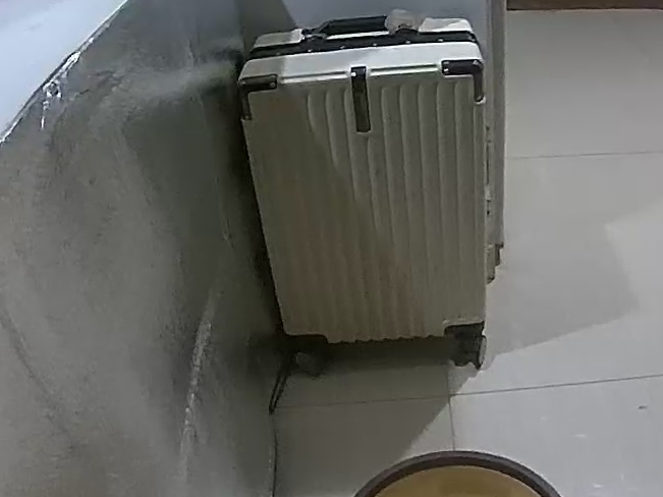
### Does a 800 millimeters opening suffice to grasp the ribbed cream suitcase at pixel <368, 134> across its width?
Yes.

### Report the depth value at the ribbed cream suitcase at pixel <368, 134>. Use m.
1.032 meters.

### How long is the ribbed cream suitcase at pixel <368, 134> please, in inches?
20.5 inches.

